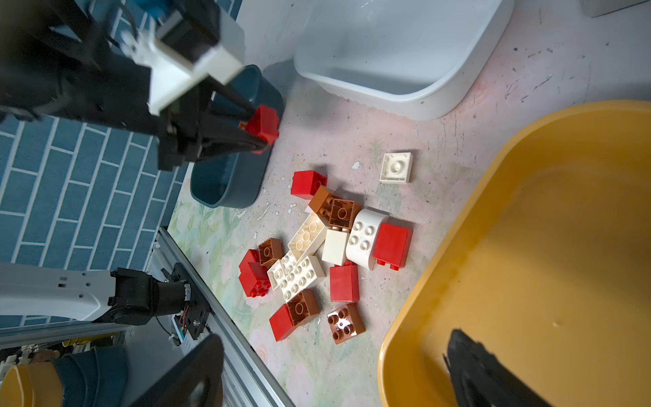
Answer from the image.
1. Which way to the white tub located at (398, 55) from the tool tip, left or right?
Right.
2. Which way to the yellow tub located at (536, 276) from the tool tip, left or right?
Right.
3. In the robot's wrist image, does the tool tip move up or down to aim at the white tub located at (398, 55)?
Up.
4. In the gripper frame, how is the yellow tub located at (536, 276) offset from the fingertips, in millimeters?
Right 165 millimeters, down 36 millimeters, forward 78 millimeters.
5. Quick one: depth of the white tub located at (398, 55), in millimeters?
297 millimeters.
